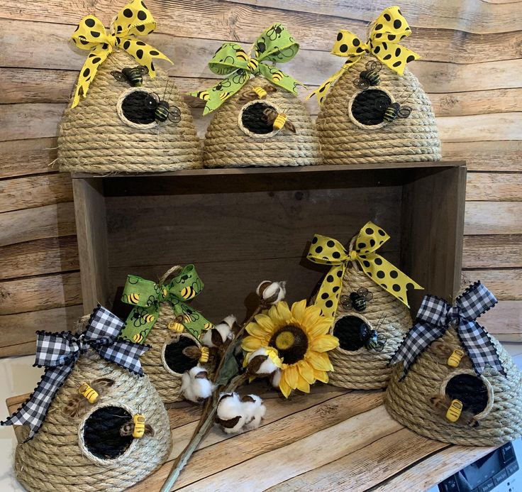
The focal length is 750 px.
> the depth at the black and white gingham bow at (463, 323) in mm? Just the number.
786
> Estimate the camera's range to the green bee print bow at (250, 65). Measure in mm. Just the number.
841
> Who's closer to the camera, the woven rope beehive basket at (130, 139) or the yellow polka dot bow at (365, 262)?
woven rope beehive basket
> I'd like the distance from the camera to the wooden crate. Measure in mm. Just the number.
1001
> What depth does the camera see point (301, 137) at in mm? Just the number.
837
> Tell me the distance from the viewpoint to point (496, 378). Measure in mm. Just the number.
778
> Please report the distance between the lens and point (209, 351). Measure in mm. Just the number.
881
